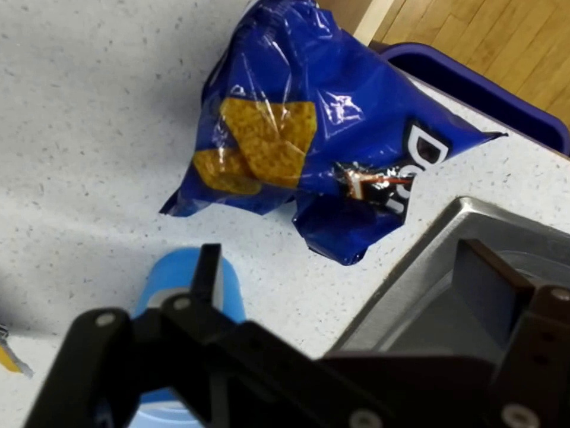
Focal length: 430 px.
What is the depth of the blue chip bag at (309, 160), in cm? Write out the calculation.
Real size ≈ 10.5 cm
Edges: (206, 83), (398, 226)
Size in the image = sqrt((398 - 206)^2 + (226 - 83)^2) = 239 px
Depth = focal length * real size / size in the image = 430 * 10.5 / 239 = 18.9 cm
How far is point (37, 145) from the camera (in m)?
0.23
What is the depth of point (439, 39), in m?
1.06
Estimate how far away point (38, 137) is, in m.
0.22
